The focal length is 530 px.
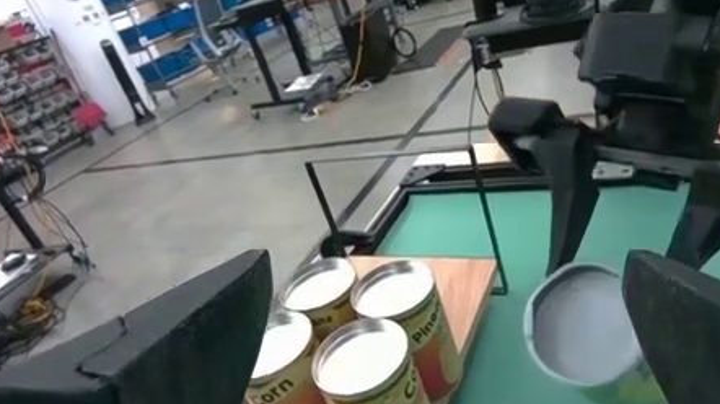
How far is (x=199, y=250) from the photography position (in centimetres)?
302.5

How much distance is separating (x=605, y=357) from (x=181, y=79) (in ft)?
20.698

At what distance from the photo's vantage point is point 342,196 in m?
3.089

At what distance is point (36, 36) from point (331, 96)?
3.178 meters

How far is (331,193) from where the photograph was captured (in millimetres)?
3156

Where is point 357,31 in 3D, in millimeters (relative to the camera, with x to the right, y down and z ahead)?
(-17, -1547, 4748)

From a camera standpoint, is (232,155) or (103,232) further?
(232,155)

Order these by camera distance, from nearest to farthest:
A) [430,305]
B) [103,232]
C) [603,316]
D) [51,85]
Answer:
[603,316]
[430,305]
[103,232]
[51,85]

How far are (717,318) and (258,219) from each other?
10.170ft

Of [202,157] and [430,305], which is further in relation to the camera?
[202,157]

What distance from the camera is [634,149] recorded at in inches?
11.14

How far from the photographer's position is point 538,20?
102.4cm

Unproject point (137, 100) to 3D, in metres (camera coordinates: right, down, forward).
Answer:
(-2.425, -1.121, 5.928)

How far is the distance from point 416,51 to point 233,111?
1936mm

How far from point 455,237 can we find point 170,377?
2.117ft

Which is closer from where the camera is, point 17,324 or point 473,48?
point 473,48

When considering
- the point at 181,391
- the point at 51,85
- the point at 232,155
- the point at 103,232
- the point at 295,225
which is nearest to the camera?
the point at 181,391

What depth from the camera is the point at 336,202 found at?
119.20 inches

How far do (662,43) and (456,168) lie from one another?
2.036 ft

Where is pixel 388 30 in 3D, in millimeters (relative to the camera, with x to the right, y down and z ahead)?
(272, -1615, 4889)

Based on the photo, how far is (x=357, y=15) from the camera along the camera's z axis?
4.723m

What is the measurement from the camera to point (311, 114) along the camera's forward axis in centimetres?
451.8

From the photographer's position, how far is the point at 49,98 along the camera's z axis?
5682 millimetres
